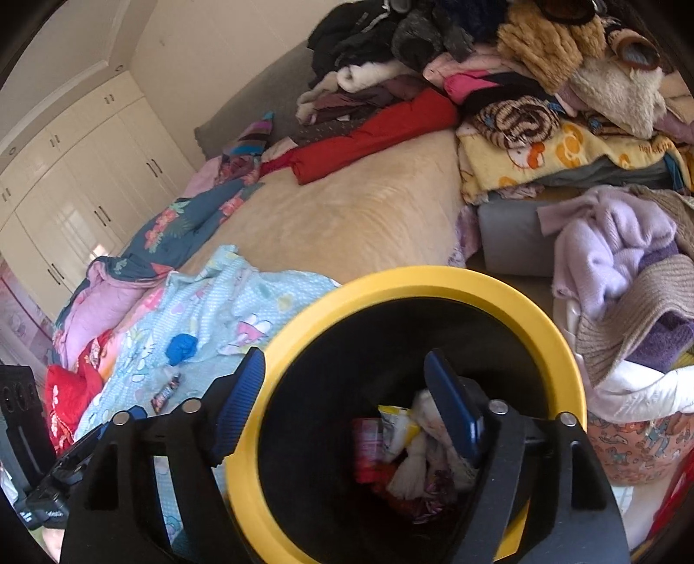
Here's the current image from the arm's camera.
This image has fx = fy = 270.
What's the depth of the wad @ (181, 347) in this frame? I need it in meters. 0.360 meters
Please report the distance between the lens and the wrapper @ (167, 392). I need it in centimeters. 30.7 centimeters
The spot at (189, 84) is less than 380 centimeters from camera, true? yes
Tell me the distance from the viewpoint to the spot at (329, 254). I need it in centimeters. 39.6 centimeters
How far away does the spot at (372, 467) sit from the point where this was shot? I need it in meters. 0.290 meters
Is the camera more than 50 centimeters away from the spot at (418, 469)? no
